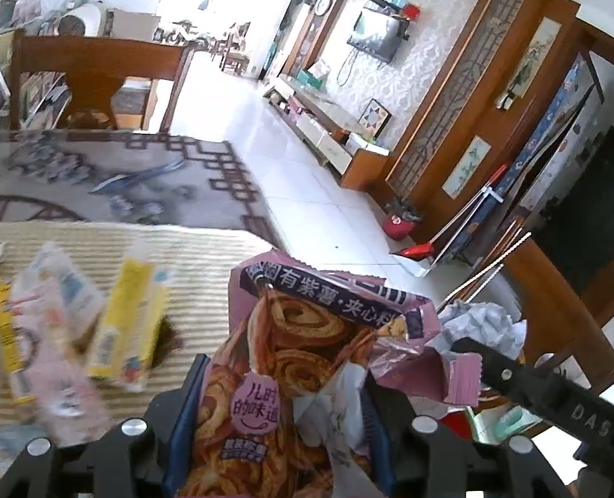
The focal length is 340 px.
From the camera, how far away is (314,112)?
3.025m

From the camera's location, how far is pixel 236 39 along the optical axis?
444.2cm

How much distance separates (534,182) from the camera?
8.038 ft

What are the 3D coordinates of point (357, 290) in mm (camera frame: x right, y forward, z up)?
(16, 104, -13)

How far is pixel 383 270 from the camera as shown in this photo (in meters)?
2.039

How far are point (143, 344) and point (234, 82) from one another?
4.471 meters

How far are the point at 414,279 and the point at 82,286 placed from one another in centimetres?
206.0

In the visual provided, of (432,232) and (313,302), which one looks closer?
(313,302)

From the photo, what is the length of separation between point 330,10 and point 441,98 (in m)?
2.098

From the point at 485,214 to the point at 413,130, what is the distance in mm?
843

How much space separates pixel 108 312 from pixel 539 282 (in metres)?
0.710

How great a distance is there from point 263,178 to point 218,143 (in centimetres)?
158.9

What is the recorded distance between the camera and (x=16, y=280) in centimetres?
21.4

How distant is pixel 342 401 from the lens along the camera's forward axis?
0.083m

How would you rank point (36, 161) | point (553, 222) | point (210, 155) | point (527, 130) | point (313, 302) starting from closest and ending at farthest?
point (313, 302)
point (36, 161)
point (210, 155)
point (527, 130)
point (553, 222)

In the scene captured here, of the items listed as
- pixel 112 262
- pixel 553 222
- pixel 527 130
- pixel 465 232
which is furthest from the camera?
pixel 553 222

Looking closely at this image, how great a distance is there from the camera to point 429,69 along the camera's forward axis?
2.346m

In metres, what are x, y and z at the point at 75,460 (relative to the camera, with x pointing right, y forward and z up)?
(-0.057, 0.057, -0.052)

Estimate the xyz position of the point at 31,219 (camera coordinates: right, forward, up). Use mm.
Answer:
(-367, 342, 48)

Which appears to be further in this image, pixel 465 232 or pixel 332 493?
pixel 465 232

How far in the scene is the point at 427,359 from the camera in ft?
0.378

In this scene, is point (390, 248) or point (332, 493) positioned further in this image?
point (390, 248)

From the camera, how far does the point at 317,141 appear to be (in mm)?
2924
